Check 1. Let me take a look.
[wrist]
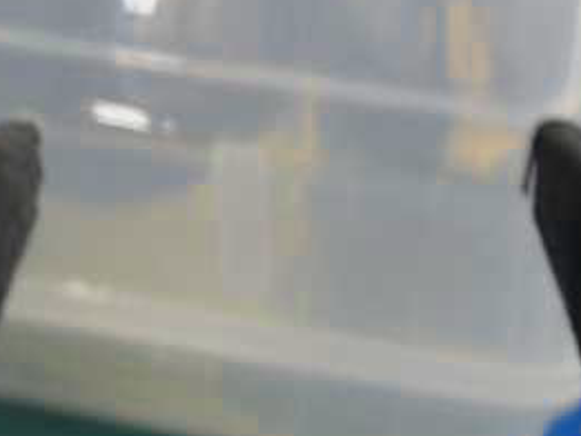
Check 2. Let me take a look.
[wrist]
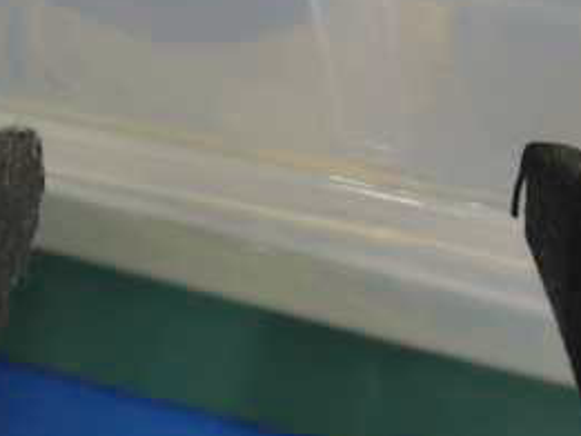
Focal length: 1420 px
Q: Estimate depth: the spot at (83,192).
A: 22.1 cm.
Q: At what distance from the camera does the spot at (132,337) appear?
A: 28.0 cm.
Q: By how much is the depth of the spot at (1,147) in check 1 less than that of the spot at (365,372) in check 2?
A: 12.5 cm.
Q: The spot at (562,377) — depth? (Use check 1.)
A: 28.8 cm.
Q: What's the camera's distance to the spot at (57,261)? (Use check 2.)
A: 28.6 cm.
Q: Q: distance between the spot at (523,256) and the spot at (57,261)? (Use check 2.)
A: 10.9 cm.
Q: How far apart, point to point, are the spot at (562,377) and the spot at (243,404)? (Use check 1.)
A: 7.5 cm.
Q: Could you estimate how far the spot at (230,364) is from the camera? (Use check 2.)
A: 27.8 cm.
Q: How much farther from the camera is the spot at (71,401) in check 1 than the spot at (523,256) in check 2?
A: 13.7 cm.
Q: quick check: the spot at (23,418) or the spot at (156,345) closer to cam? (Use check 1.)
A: The spot at (156,345).
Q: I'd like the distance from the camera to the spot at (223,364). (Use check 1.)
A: 30.0 cm.
